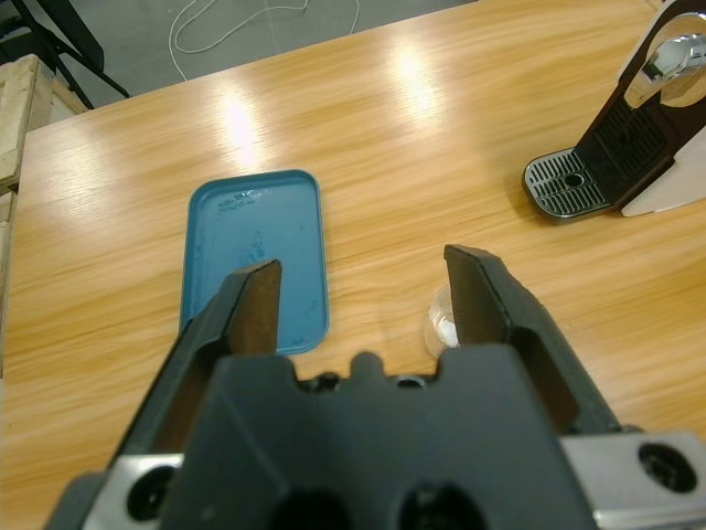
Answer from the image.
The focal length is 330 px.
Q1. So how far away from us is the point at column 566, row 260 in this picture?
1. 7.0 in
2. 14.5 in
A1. 2. 14.5 in

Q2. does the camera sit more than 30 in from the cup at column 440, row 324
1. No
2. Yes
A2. 1. No

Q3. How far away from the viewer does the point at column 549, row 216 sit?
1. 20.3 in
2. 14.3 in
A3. 2. 14.3 in

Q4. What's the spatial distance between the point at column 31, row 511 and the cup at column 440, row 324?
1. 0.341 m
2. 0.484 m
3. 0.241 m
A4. 2. 0.484 m

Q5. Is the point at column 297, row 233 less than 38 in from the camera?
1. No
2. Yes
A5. 2. Yes

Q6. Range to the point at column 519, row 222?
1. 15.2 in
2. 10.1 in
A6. 1. 15.2 in

